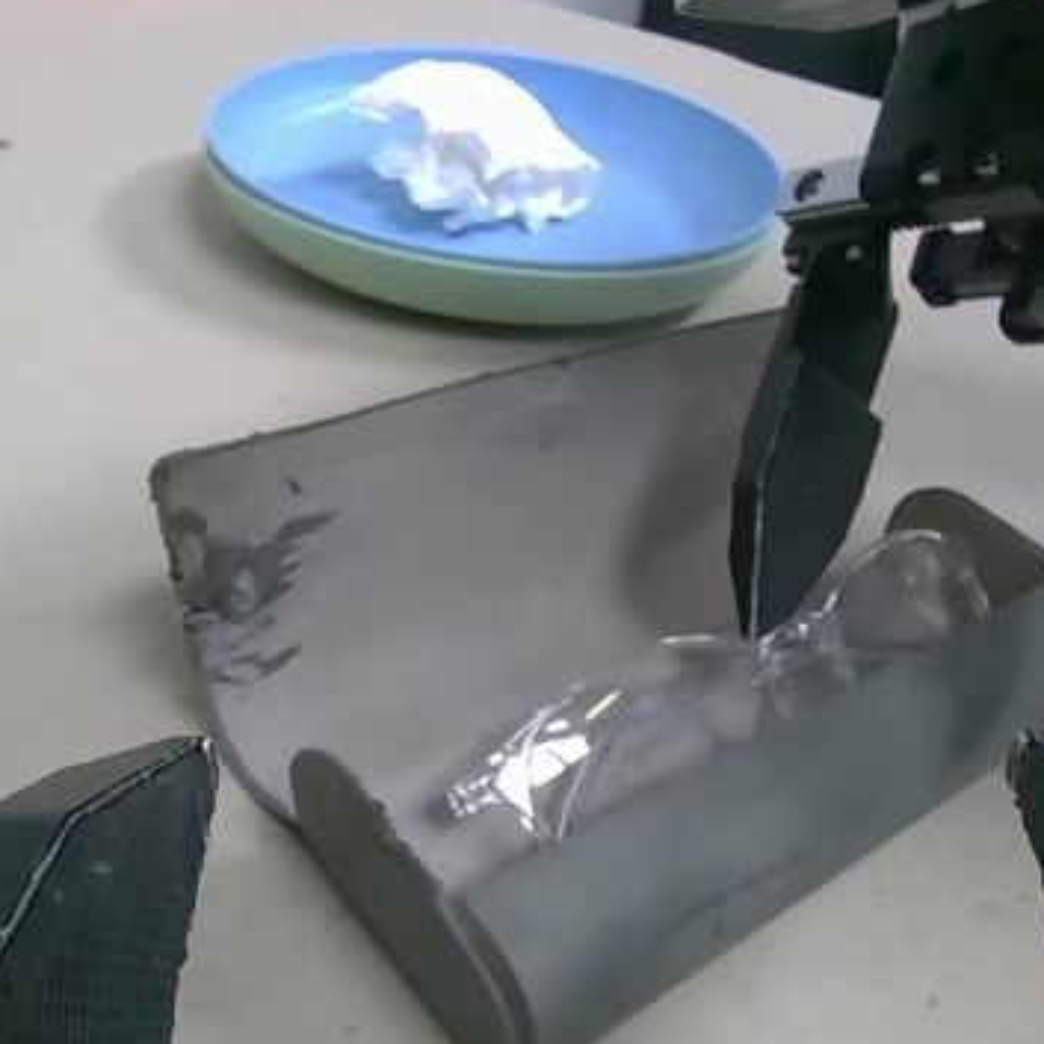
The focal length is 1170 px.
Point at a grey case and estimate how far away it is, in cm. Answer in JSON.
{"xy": [545, 699], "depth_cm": 20.4}
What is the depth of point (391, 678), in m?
0.199
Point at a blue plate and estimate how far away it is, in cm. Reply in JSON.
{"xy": [306, 125], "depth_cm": 39.9}
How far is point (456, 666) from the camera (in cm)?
20.3
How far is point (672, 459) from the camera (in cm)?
22.2
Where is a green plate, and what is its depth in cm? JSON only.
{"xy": [453, 285], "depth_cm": 30.6}
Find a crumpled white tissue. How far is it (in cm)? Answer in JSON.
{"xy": [451, 140], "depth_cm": 34.8}
